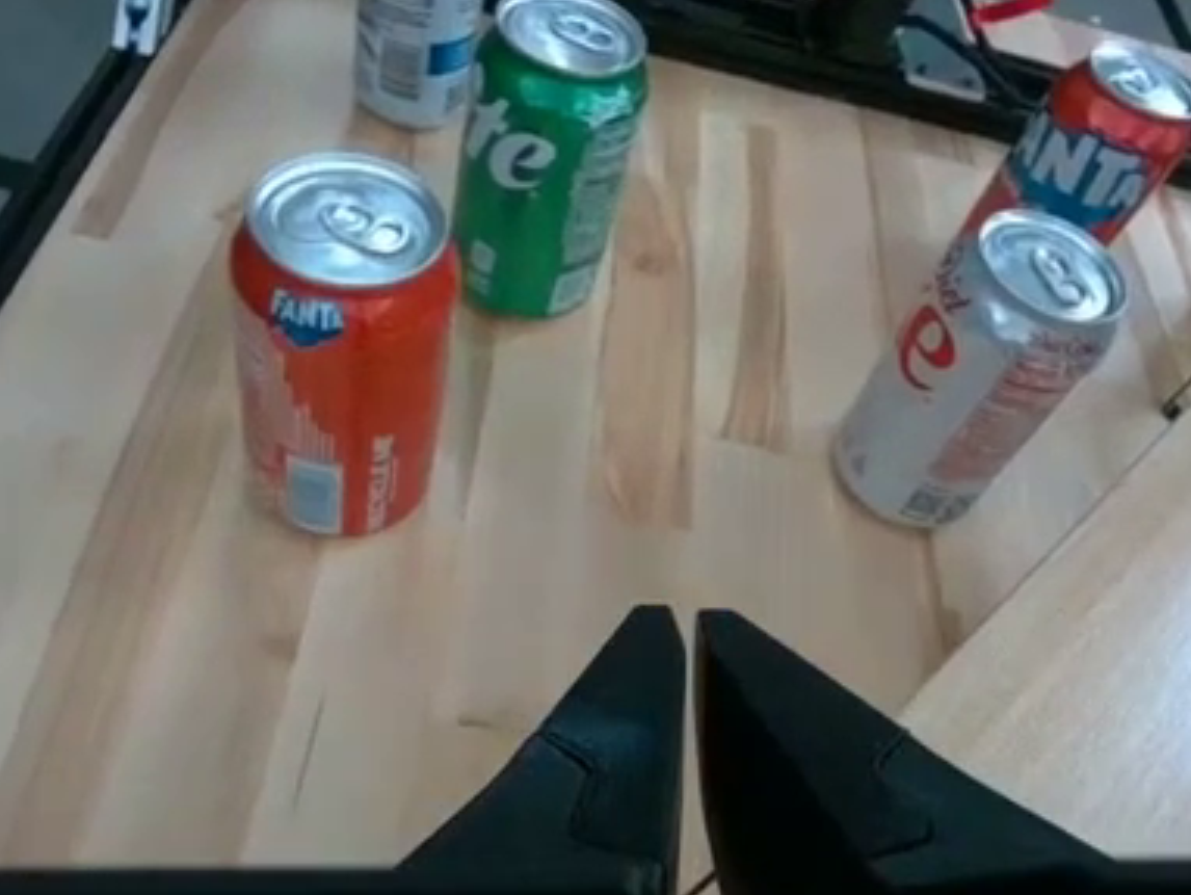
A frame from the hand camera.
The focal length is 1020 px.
Query: In the real world, how long is the silver can near <1008, 335>? Round it.
Result: 13 cm.
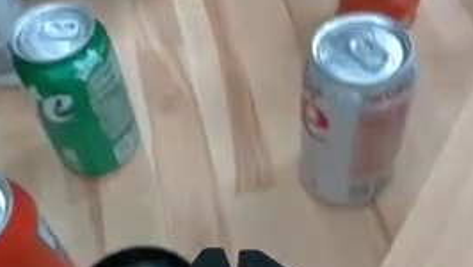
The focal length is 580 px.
Query: In the real world, how long is the Diet Coke can near <360, 79>? Round it.
Result: 13 cm.
